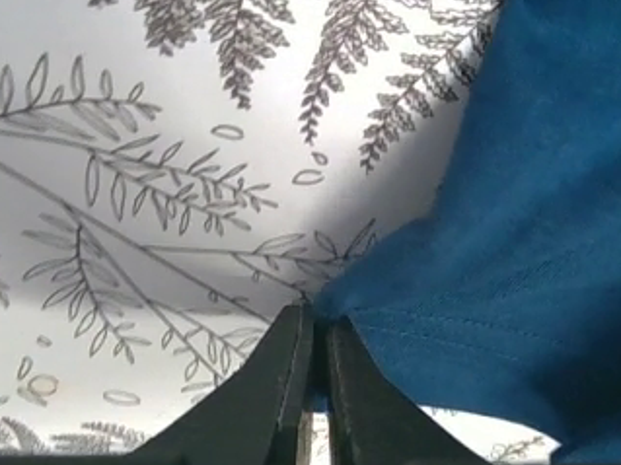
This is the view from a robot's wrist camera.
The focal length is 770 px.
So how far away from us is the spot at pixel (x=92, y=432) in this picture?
About 17.1 centimeters.
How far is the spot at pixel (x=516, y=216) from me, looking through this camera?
About 14.1 centimeters.
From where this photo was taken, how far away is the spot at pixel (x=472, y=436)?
About 19.9 centimeters.
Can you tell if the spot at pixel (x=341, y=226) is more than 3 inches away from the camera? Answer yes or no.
Yes.
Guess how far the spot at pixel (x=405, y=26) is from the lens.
About 11.5 centimeters.
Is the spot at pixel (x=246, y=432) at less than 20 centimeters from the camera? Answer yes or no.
Yes.
